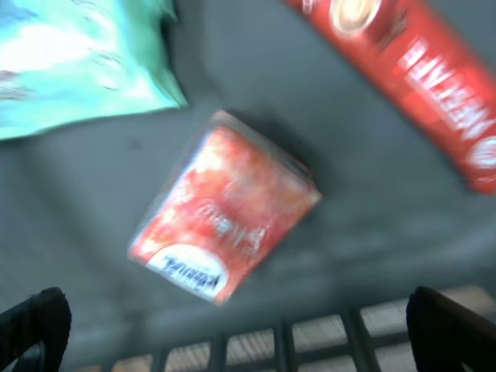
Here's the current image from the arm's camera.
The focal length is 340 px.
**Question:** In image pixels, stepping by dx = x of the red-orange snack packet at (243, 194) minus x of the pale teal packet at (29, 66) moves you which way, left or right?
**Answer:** right

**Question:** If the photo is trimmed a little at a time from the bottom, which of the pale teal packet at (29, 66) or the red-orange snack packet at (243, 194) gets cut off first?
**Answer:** the red-orange snack packet

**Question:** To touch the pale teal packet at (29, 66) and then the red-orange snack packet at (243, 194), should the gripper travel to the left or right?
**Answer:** right

